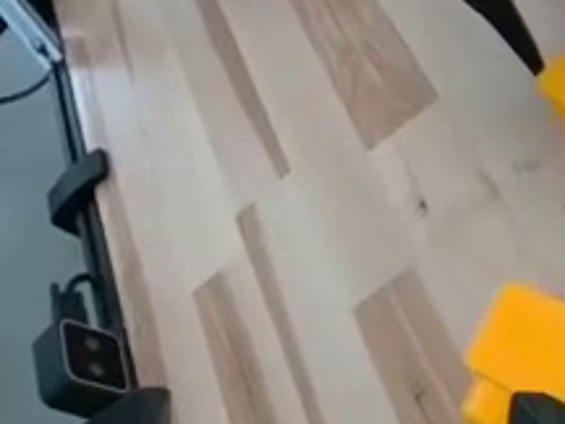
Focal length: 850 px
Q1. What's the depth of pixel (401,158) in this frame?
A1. 17.2 inches

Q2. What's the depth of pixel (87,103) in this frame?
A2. 25.8 inches

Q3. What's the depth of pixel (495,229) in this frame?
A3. 15.2 inches

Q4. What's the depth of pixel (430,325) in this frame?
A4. 15.2 inches

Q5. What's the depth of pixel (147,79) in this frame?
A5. 24.2 inches

